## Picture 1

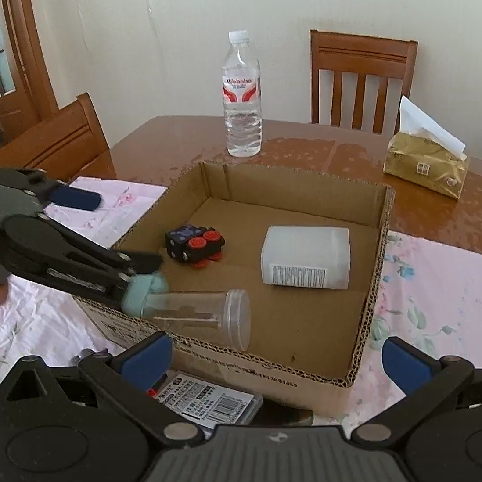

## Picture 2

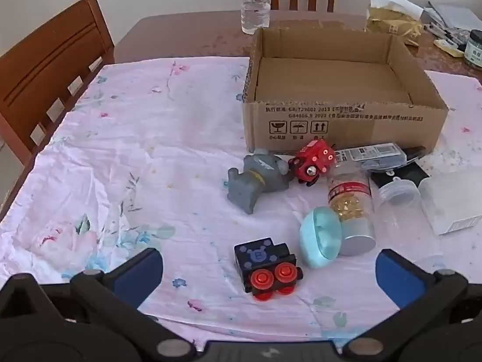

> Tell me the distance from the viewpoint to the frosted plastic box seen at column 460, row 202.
~31.3 centimetres
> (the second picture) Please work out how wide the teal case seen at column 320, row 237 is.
~4.0 centimetres
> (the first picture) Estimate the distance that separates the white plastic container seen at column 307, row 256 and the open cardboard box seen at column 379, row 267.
~7.0 centimetres
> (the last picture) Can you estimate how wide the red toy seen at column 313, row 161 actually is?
~5.0 centimetres
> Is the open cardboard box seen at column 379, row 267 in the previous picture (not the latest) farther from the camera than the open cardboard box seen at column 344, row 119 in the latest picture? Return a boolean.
false
